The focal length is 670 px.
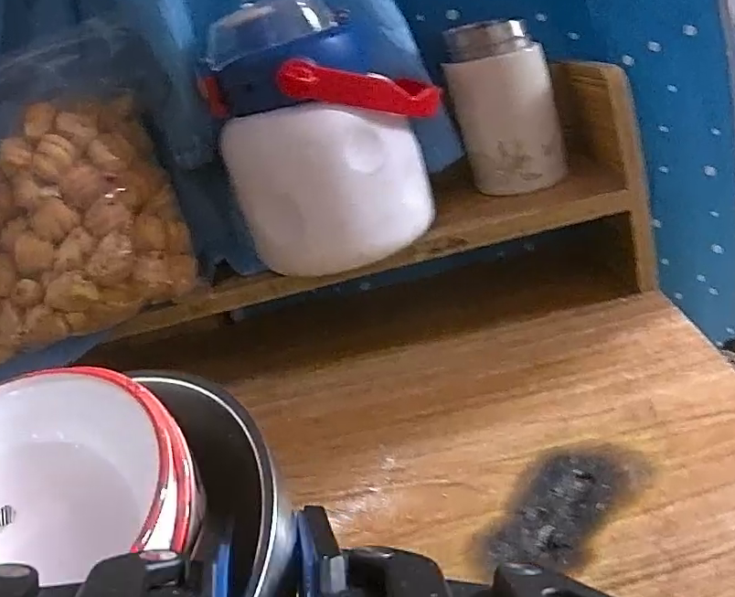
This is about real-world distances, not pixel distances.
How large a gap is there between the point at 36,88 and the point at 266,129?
0.180m

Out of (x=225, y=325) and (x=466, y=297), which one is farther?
(x=225, y=325)

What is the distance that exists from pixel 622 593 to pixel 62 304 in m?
0.341

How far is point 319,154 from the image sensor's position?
356mm

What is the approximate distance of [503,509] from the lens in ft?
0.890

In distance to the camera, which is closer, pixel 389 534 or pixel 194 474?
pixel 194 474

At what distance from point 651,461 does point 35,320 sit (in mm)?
352

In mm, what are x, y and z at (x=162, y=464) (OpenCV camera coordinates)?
(-40, 33, 127)

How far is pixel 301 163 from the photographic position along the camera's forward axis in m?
0.359

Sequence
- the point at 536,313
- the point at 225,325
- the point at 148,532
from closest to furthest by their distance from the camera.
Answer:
the point at 148,532
the point at 536,313
the point at 225,325

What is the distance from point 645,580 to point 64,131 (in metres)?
0.396

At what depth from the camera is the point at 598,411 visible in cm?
31.7

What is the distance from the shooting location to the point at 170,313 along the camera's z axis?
421mm

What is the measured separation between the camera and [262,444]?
5.50 inches

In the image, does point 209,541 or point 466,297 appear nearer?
point 209,541

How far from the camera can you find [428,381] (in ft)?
1.271

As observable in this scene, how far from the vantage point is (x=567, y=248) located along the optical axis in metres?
0.515

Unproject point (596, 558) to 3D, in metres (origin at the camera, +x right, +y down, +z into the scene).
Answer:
(0.089, 0.094, 0.232)

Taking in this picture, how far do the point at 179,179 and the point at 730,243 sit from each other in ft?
1.345

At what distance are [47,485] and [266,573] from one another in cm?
6.3

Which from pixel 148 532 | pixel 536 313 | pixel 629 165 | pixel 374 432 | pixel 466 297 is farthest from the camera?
pixel 466 297

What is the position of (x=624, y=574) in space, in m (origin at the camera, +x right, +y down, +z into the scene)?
(0.097, 0.096, 0.219)

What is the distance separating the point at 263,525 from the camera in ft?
0.405
